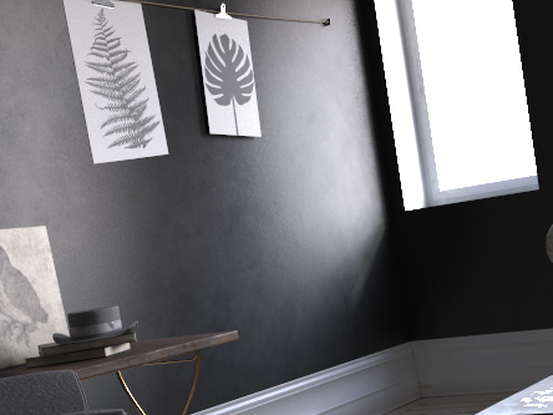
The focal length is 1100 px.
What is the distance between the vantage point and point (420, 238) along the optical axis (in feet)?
20.7

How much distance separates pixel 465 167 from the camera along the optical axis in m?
6.49

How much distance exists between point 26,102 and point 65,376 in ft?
7.80

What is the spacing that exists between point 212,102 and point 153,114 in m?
0.41

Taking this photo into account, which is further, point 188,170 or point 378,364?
point 378,364

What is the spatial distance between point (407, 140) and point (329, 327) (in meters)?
1.40

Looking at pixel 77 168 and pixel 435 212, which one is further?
pixel 435 212

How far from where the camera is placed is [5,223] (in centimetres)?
403

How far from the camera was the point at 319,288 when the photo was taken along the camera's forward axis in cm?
565

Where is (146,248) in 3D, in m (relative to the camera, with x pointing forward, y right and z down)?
(4.62, -0.53, 0.17)

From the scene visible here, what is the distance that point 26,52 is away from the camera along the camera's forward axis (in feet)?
13.9

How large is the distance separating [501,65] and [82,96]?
9.24 feet

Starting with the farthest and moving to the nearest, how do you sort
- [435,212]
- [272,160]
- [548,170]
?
[435,212] → [548,170] → [272,160]

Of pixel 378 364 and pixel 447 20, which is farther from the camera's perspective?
pixel 447 20

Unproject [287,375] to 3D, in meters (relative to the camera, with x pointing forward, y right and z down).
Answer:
(5.31, 0.05, 0.81)

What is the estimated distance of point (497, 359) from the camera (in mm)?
6042

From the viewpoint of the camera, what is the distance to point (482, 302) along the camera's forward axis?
610 cm

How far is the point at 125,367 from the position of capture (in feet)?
10.6

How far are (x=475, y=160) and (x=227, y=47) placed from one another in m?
1.89

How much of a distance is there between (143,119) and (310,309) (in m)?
1.42

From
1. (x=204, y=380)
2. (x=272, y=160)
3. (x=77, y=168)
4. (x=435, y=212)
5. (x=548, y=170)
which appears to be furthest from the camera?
(x=435, y=212)

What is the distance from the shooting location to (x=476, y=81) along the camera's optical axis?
6.42 m

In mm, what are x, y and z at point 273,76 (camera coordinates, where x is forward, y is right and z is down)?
(5587, -12, -653)
